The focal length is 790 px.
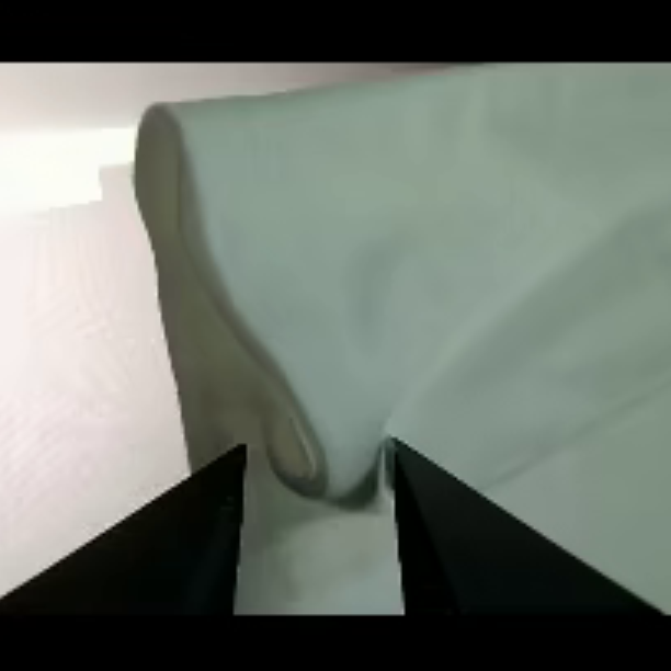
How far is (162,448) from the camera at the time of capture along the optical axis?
0.20 meters

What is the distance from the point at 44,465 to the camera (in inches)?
7.22

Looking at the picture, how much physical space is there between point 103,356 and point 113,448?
0.90 inches

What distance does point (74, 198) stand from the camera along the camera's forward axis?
186mm

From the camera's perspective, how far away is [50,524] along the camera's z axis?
0.18 m

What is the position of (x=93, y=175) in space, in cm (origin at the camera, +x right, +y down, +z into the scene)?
(-5.8, -3.8, 18.8)

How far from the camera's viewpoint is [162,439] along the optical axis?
0.648 feet

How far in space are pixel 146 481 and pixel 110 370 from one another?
3.0 cm

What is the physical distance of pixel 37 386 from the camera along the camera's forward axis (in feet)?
0.60

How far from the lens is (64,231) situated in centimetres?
18.5

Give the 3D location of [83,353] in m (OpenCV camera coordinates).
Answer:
(-0.060, 0.004, 0.187)

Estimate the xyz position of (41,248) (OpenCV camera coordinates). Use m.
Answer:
(-0.068, -0.020, 0.182)

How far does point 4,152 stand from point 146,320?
50 millimetres

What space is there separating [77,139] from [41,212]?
1.9 centimetres

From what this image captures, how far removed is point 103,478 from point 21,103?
0.295 ft

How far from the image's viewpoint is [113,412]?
0.19 meters

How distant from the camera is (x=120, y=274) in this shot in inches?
7.55
